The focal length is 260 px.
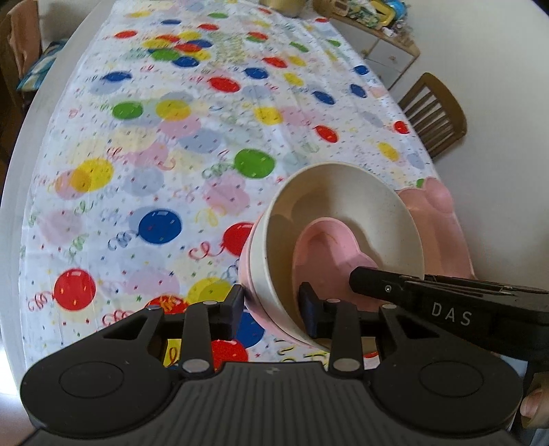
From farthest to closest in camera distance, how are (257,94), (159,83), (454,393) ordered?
(257,94) > (159,83) > (454,393)

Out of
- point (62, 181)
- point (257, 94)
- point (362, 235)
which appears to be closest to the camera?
point (362, 235)

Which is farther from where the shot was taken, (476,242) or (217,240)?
(476,242)

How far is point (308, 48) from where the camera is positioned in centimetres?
52.5

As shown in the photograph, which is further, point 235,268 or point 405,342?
point 235,268

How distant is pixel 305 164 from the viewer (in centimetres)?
34.3

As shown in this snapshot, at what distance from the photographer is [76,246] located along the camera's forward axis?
7.99 inches

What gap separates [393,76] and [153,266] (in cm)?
145.3

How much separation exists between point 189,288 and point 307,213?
0.141 m

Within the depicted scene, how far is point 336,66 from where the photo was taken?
524mm

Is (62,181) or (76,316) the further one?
(62,181)

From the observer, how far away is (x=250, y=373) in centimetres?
5.7

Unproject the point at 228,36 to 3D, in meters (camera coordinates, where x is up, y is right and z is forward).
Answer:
(0.416, -0.094, 0.436)

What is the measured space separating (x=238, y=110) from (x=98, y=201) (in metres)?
0.230

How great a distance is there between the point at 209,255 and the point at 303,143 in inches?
8.47

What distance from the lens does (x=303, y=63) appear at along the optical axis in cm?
47.3

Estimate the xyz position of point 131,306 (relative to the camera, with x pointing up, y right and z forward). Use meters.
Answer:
(-0.072, -0.129, 0.206)

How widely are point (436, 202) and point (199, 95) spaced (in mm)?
415

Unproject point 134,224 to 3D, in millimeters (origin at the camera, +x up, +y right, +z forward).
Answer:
(5, -139, 236)

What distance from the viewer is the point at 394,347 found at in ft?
0.218

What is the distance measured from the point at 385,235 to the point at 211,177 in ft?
0.673

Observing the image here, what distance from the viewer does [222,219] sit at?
0.893ft

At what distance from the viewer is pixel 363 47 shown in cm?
89.4
